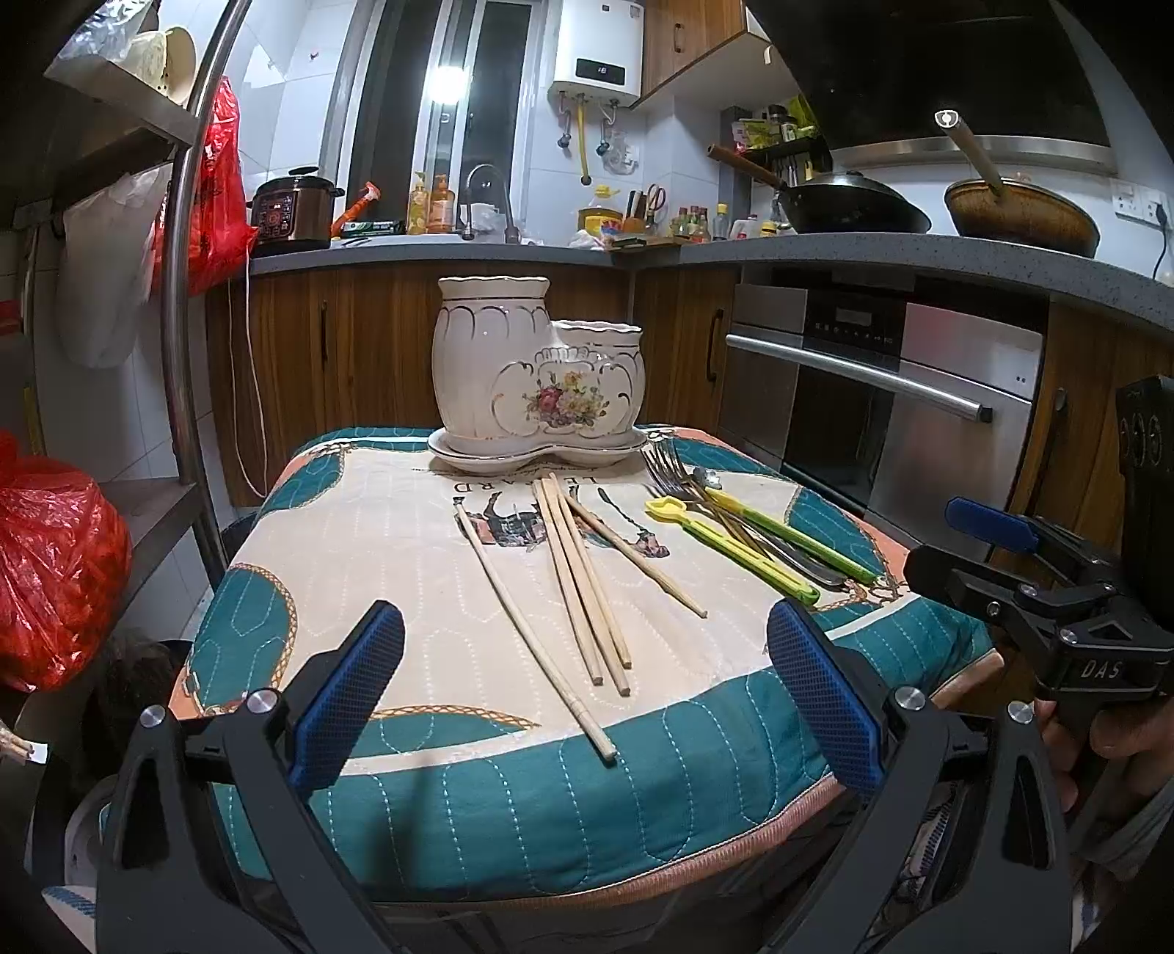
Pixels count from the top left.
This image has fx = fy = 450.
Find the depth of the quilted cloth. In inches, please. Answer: 4.3
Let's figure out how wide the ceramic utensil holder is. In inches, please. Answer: 6.6
